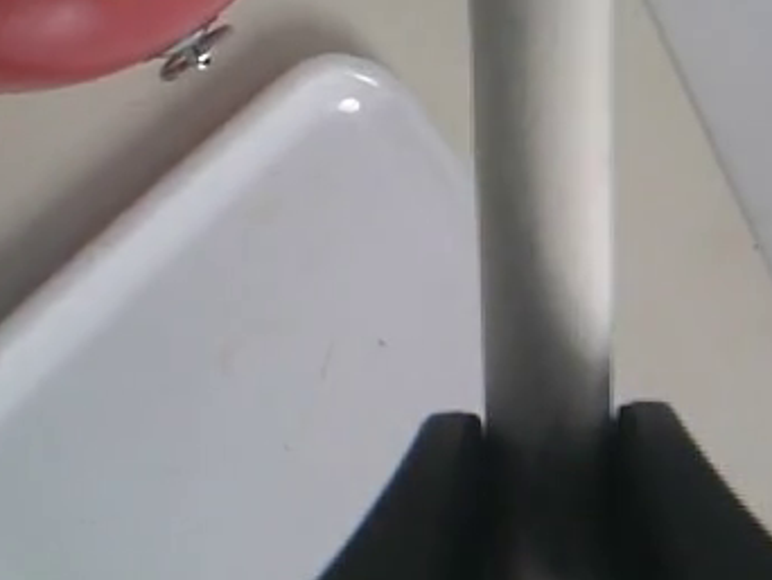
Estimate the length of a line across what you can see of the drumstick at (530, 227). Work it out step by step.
Real size: about 1.2 cm
Edge pixels: (482, 228), (610, 227)
Size in the image = sqrt((610 - 482)^2 + (228 - 227)^2) = 128 px
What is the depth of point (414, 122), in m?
0.372
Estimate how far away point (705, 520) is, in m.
0.090
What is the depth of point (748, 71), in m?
0.454
